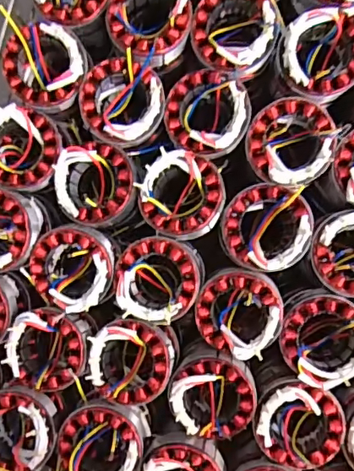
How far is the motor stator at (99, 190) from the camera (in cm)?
52.9
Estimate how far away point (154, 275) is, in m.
0.498
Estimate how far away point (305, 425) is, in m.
0.484
